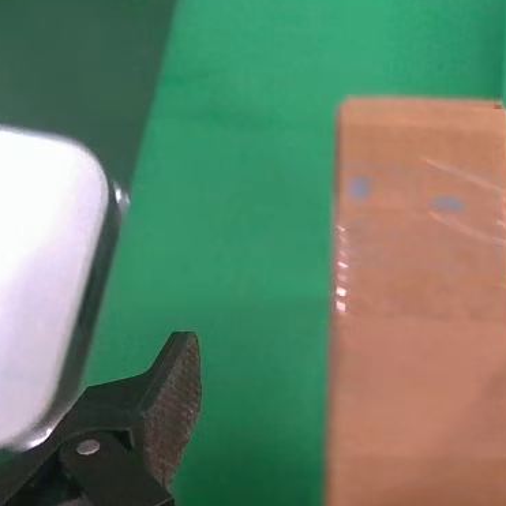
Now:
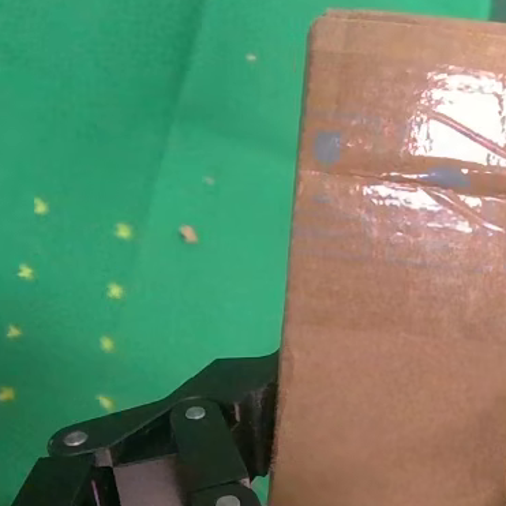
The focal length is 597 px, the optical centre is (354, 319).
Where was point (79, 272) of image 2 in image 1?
hidden
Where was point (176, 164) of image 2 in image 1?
out of view
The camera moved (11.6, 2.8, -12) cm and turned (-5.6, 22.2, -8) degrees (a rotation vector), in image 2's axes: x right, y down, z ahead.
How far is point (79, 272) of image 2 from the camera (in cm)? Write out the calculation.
Match in image 1: hidden, so can't triangulate
Estimated depth ≈ 48.7 cm
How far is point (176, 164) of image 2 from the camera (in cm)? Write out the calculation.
Match in image 1: out of view, so can't triangulate
Estimated depth ≈ 52.6 cm
